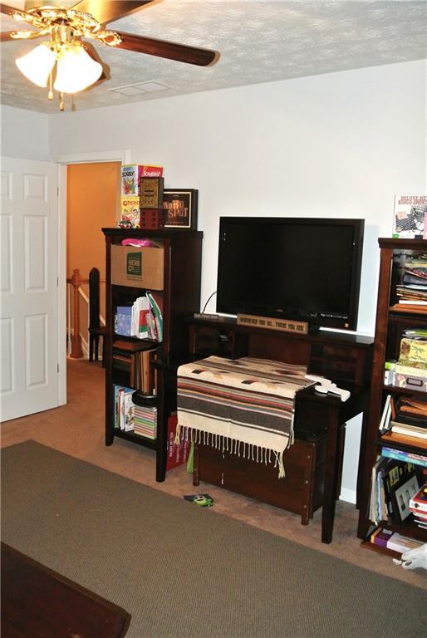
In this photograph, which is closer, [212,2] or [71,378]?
[212,2]

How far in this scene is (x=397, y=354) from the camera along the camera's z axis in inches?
117

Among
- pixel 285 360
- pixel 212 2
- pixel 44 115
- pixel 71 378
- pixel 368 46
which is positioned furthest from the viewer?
pixel 71 378

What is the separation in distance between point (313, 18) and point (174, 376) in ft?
6.75

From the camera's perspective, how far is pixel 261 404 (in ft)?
9.63

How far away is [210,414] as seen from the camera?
10.4 ft

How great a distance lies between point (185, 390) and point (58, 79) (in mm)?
1820

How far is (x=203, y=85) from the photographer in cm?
357

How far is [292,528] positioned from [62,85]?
242 cm

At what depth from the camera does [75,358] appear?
6.66 meters

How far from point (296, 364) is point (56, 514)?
5.30ft

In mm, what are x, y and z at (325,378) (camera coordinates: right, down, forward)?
(618, 328, 3131)

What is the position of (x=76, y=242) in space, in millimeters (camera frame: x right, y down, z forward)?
(-1681, -945, 6965)

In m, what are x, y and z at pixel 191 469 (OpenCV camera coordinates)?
(-0.14, 0.97, 3.65)

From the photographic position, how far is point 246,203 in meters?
3.64

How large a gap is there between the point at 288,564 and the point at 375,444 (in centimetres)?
72

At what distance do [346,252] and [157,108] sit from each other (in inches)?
72.4

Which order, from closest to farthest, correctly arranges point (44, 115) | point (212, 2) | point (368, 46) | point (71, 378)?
point (212, 2) → point (368, 46) → point (44, 115) → point (71, 378)

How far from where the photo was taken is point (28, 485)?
135 inches

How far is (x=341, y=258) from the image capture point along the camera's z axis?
3125 millimetres

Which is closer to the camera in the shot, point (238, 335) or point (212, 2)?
point (212, 2)

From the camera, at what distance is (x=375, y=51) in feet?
9.07
